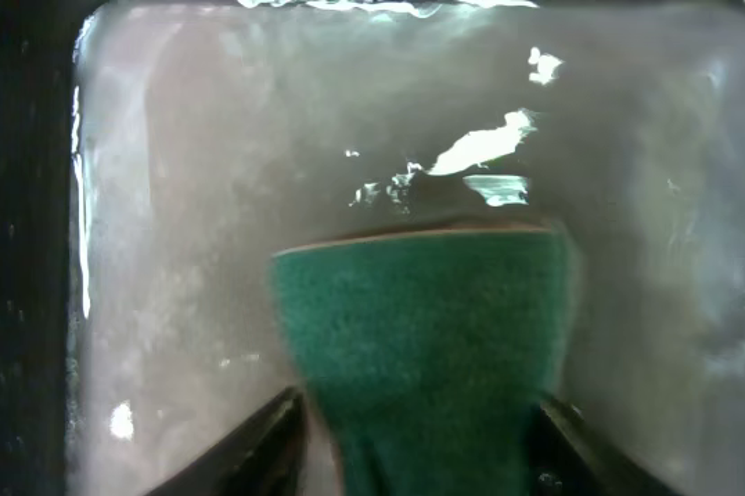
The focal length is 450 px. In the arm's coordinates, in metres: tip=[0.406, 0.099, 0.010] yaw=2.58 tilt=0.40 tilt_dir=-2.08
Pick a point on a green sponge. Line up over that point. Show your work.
Green sponge: at (423, 312)
Spot straight below the gripper: (413, 412)
Gap right in the picture ≈ 0.001 m
Gap up in the picture ≈ 0.022 m
Picture right, in the arm's axes = (cos(yaw), sin(yaw)) = (cos(2.58), sin(2.58)) = (-0.846, 0.533)
Picture up, in the arm's axes = (-sin(yaw), cos(yaw)) = (-0.533, -0.846)
Move = gap right · picture right + gap up · picture up = 0.001 · (-0.846, 0.533) + 0.022 · (-0.533, -0.846) = (-0.013, -0.018) m
Target = tip + move = (0.406, 0.099) + (-0.013, -0.018) = (0.393, 0.081) m
Length of the move = √((-0.013)² + (-0.018)²) = 0.022 m
Already lined up (within 0.02 m)? 0.022 ≥ 0.02, so no
